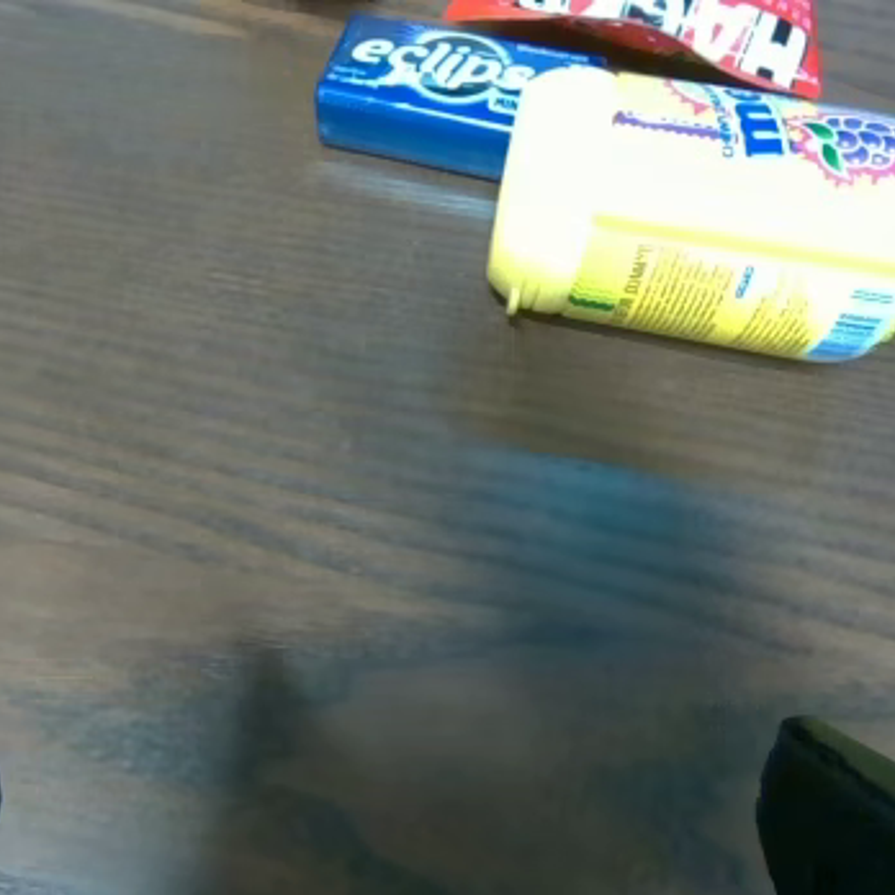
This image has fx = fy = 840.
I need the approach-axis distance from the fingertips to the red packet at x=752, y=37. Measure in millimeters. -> around 206 mm
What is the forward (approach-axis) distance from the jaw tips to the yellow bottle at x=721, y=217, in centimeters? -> around 10.8 cm
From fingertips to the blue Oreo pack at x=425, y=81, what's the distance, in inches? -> around 7.7 in
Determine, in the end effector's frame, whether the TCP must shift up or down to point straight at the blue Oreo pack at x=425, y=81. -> up
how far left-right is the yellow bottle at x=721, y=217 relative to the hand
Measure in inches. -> right: 2.9 in
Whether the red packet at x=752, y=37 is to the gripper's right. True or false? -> true
